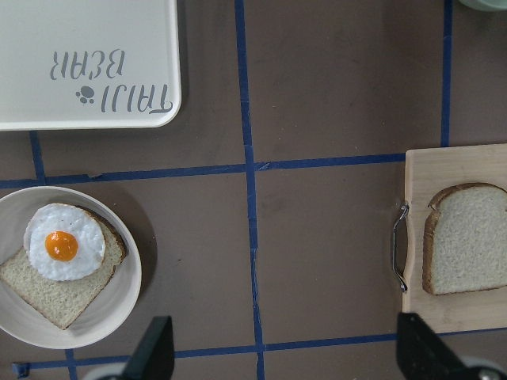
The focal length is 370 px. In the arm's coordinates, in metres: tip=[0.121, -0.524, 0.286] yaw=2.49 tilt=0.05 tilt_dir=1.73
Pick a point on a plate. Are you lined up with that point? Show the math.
Plate: pixel (109, 309)
Spot straight below the gripper: (256, 207)
Error right in the image: about -0.185 m
Error up in the image: about -0.122 m
Image right, in the arm's axes = (cos(yaw), sin(yaw)) = (cos(2.49), sin(2.49)) = (-0.795, 0.606)
Image up, in the arm's axes = (-sin(yaw), cos(yaw)) = (-0.606, -0.795)
Move = error right * image right + error up * image up = -0.185 * (-0.795, 0.606) + (-0.122) * (-0.606, -0.795) = (0.221, -0.015) m
Goal = tip + move = (0.121, -0.524) + (0.221, -0.015) = (0.342, -0.539) m
Distance to move = sqrt(0.221^2 + (-0.015)^2) = 0.222 m
Lined up (within 0.02 m)? 0.222 >= 0.02, so no
